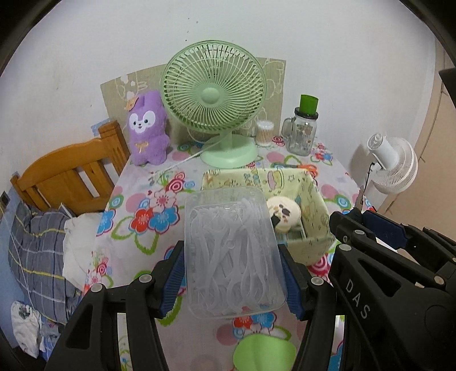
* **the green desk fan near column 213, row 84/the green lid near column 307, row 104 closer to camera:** green desk fan
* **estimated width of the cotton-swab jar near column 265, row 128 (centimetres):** 5.5
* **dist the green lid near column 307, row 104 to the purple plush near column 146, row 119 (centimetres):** 45.3
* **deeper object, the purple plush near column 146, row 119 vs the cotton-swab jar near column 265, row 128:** cotton-swab jar
